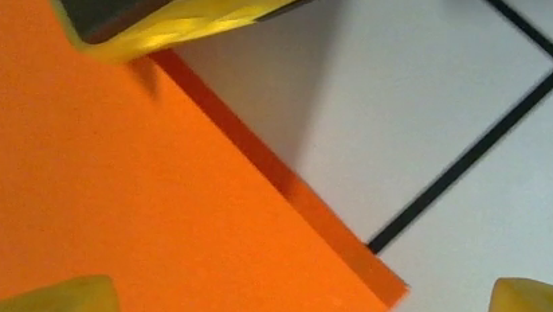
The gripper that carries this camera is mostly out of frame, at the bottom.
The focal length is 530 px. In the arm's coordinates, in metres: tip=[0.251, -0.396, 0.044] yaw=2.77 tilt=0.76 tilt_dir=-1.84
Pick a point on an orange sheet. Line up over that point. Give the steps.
Orange sheet: at (30, 164)
Where the gripper would land: (315, 295)
Gap right in the picture ~ -0.080 m
Gap up in the picture ~ 0.033 m
Picture right, in the arm's axes = (cos(yaw), sin(yaw)) = (cos(2.77), sin(2.77)) = (-0.932, 0.363)
Picture up, in the arm's axes = (-sin(yaw), cos(yaw)) = (-0.363, -0.932)
Move = gap right * picture right + gap up * picture up = -0.080 * (-0.932, 0.363) + 0.033 * (-0.363, -0.932) = (0.063, -0.060) m
Target = tip + move = (0.251, -0.396) + (0.063, -0.060) = (0.314, -0.456) m
Length of the move = sqrt(0.063**2 + (-0.060)**2) = 0.087 m
Lined up to begin with (within 0.02 m)? 0.087 >= 0.02, so no
